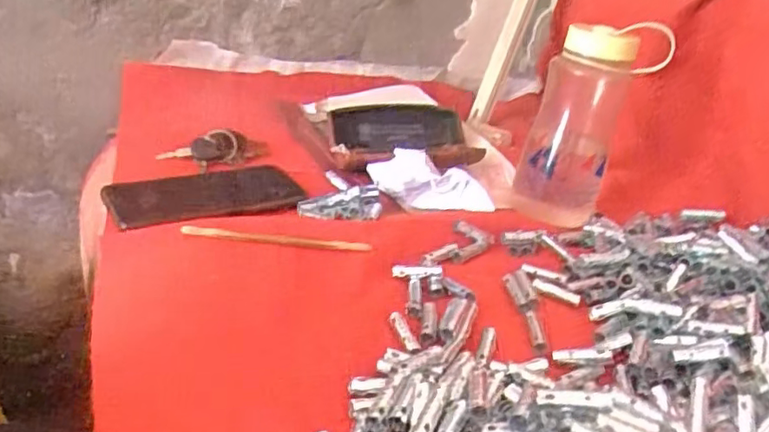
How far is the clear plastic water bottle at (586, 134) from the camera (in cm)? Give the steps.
Edge pixels: (643, 21), (542, 221)
Physical span ≈ 22.9 cm
Span in pixels = √((643 − 542)² + (221 − 21)²) = 224 px
Focal length ≈ 610 px
Distance from the camera = focal length × physical span ÷ span in pixels = 610 × 22.9 ÷ 224 = 62.4 cm
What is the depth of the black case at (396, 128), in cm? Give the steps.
Edge pixels: (330, 131), (461, 123)
Physical span ≈ 15.6 cm
Span in pixels = √((461 − 330)² + (131 − 123)²) = 131 px
Distance from the camera = focal length × physical span ÷ span in pixels = 610 × 15.6 ÷ 131 = 72.6 cm
